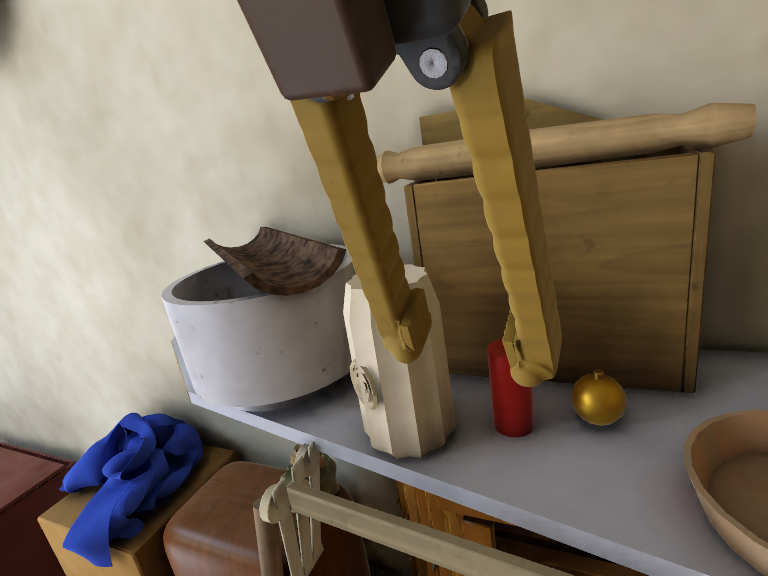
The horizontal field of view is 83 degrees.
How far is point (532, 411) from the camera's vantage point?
0.445 m

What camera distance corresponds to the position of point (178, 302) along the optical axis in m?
0.511

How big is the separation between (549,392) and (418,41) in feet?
1.514

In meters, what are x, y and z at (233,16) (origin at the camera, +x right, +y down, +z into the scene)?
(-0.219, -0.394, 0.635)

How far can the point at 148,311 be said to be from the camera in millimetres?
952

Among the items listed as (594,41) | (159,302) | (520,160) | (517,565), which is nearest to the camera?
(520,160)

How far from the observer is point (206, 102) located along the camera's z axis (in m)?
0.705

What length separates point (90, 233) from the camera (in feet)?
3.073

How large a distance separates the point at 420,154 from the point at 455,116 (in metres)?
0.078

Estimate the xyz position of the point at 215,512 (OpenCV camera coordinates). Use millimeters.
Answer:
(-294, 392, 763)

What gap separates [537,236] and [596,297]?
32.3 centimetres

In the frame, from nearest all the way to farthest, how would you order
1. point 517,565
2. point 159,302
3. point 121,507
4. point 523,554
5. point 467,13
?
point 467,13, point 517,565, point 523,554, point 121,507, point 159,302

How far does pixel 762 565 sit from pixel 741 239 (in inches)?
13.84

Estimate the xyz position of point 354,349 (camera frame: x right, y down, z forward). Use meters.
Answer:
(-0.028, 0.058, 0.416)

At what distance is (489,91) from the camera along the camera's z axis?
140 mm

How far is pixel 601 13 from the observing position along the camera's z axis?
469 millimetres

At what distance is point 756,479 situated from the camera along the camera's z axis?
0.349m

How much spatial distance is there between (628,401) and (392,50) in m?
0.474

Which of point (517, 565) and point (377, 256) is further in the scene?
point (517, 565)

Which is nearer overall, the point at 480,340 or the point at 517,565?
the point at 517,565

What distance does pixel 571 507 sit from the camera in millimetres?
356

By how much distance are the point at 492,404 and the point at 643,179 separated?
10.42 inches

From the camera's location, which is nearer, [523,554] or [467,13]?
[467,13]
